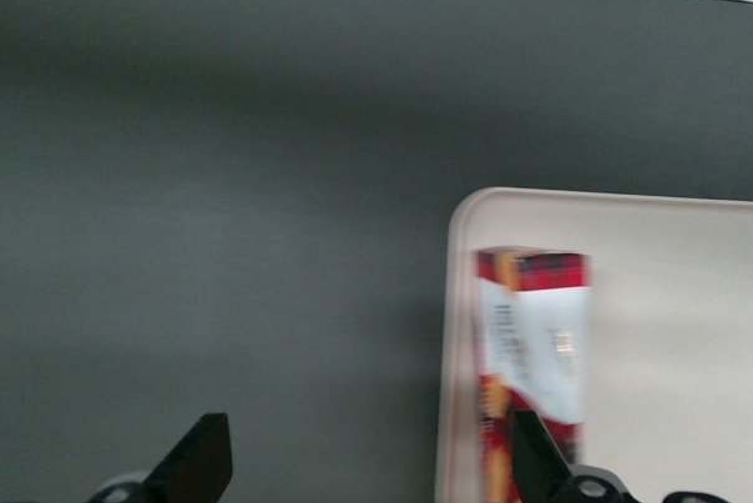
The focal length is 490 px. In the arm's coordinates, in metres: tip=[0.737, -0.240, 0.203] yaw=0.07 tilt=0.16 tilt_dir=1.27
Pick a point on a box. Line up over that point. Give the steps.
Box: at (534, 355)
Where the gripper would land: (369, 327)
Error right in the image ≈ 0.088 m
Error up in the image ≈ -0.001 m
Image right, in the arm's axes = (cos(yaw), sin(yaw)) = (cos(0.07), sin(0.07)) = (0.998, 0.070)
Image up, in the arm's axes = (-sin(yaw), cos(yaw)) = (-0.070, 0.998)
Move = error right × image right + error up × image up = 0.088 × (0.998, 0.070) + (-0.001) × (-0.070, 0.998) = (0.088, 0.005) m
Goal = tip + move = (0.737, -0.240) + (0.088, 0.005) = (0.825, -0.235) m
Distance to move = √(0.088² + 0.005²) = 0.088 m
Lined up to begin with (within 0.02 m)? 0.088 ≥ 0.02, so no
